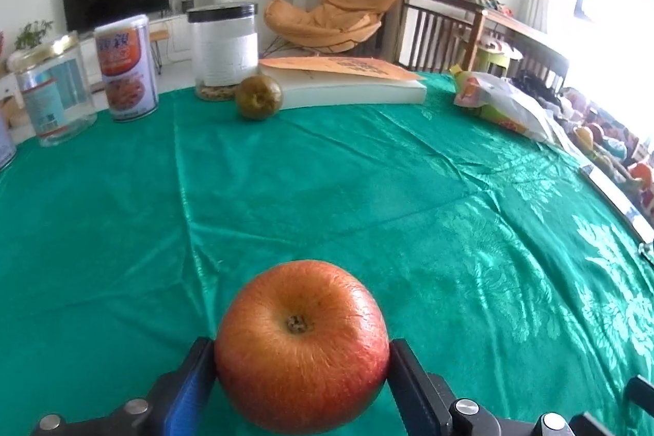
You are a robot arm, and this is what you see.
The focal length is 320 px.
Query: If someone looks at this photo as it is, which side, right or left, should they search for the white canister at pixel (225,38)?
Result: left
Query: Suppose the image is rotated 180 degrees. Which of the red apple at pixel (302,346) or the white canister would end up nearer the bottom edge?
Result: the white canister
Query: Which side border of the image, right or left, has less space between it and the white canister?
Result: left
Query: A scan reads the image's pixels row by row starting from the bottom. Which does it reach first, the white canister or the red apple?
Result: the red apple
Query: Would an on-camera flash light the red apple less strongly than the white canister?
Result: no
